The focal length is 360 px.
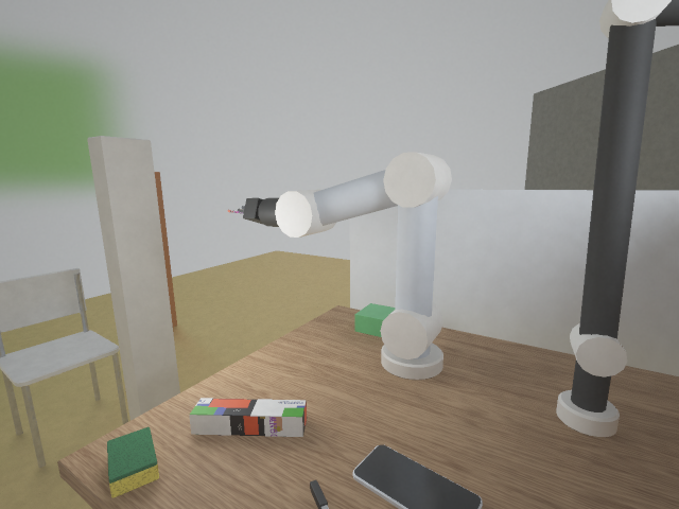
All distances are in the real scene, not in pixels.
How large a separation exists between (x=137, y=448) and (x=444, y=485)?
0.439m

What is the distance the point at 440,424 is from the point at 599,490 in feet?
0.722

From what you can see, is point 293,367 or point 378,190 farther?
point 293,367

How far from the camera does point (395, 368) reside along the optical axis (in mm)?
750

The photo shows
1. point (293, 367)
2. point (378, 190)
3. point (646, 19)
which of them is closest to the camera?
point (646, 19)

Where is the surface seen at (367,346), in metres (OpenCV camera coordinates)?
(0.070, 0.230, 0.894)

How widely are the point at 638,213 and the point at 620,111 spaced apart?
436 mm

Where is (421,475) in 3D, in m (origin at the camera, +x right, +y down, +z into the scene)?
(0.114, 0.306, 0.494)

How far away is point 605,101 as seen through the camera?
510mm

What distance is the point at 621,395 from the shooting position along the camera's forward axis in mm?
682

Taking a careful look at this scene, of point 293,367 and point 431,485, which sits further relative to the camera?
point 293,367

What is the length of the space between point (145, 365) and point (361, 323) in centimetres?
103.6

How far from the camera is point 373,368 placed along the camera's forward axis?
2.588 feet

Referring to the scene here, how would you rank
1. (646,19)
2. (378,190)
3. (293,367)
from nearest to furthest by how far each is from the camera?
1. (646,19)
2. (378,190)
3. (293,367)

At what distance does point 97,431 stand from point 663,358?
248.6 centimetres

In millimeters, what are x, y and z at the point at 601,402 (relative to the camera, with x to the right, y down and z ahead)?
(422, 239, 575)

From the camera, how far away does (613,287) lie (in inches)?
21.11

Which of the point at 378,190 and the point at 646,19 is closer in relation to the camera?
the point at 646,19

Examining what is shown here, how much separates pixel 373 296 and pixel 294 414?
678 mm

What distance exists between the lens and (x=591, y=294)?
1.822 ft

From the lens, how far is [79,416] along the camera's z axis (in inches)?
82.28

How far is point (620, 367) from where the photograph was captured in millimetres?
543

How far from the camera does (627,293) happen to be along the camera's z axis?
84.2 centimetres
